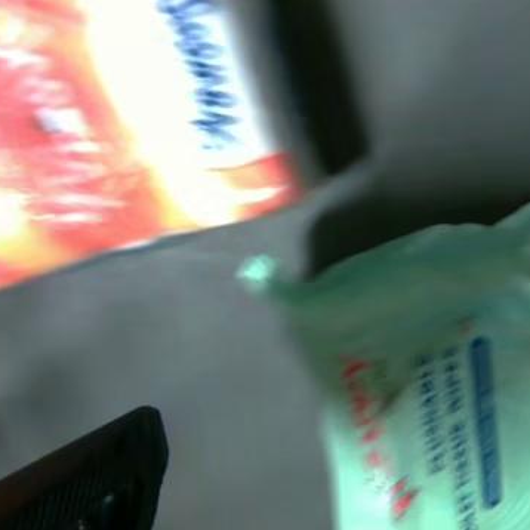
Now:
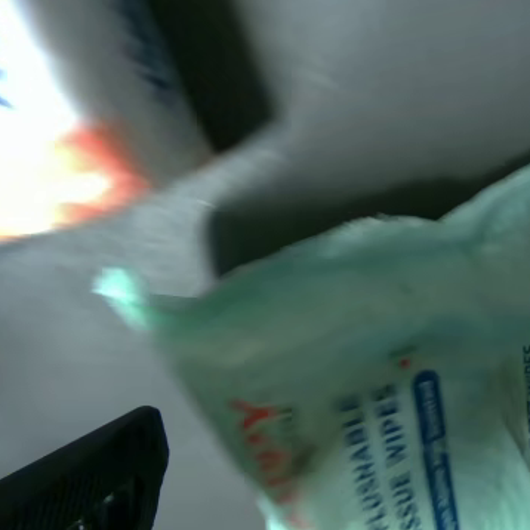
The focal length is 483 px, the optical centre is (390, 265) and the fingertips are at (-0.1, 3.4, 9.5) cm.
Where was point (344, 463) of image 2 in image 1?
[417, 408]
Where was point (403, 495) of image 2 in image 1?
[459, 439]
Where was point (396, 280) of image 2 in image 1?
[461, 269]
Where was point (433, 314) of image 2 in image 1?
[488, 295]
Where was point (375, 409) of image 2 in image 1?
[442, 365]
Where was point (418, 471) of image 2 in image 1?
[471, 419]
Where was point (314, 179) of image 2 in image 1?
[391, 198]
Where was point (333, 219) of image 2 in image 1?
[412, 225]
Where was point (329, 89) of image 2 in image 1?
[408, 133]
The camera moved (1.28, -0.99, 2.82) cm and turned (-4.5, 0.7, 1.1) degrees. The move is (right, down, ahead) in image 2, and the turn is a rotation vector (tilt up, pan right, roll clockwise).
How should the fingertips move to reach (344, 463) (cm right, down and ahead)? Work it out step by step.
In image 1: (417, 408)
Lens distortion: small
With the camera's turn undone = (417, 408) rotated by (4.5, -0.7, -1.1) degrees = (413, 367)
Shift in y = 367 - 463 = -96 px
Pixels from centre = 367 - 265 = 102 px
Depth = (focal length * move down - pixels from centre * move ahead) / shift = (483 * (-0.99) - 102 * 2.82) / (-96) = (-478.17 - 287.64) / (-96) = -765.81 / (-96) = 8.0 cm
Right of the camera = (x - centre x) * depth / focal length = (344 - 390) * 8.0 / 483 = -0.8 cm
Down from the camera = (y - centre y) * depth / focal length = (463 - 265) * 8.0 / 483 = 3.3 cm
From the fingertips = (right, down, depth) - fingertips = (-0.8, 3.3, 8.0) - (-0.1, 3.4, 9.5) = (-0.7, -0.1, -1.5) cm
Would closing now pinch that exact spot? yes
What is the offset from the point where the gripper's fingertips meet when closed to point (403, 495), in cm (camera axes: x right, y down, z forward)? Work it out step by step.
In image 1: (459, 439)
Lens distortion: small
With the camera's turn undone = (459, 439) rotated by (4.5, -0.7, -1.1) degrees = (454, 396)
Shift in y = 396 - 495 = -99 px
Pixels from centre = 396 - 265 = 131 px
Depth = (focal length * move down - pixels from centre * move ahead) / shift = (483 * (-0.99) - 131 * 2.82) / (-99) = (-478.17 - 369.42) / (-99) = -847.59 / (-99) = 8.6 cm
Right of the camera = (x - centre x) * depth / focal length = (403 - 390) * 8.6 / 483 = 0.2 cm
Down from the camera = (y - centre y) * depth / focal length = (495 - 265) * 8.6 / 483 = 4.1 cm
From the fingertips = (right, down, depth) - fingertips = (0.2, 4.1, 8.6) - (-0.1, 3.4, 9.5) = (0.3, 0.7, -0.9) cm
Would closing now pinch that exact spot? yes
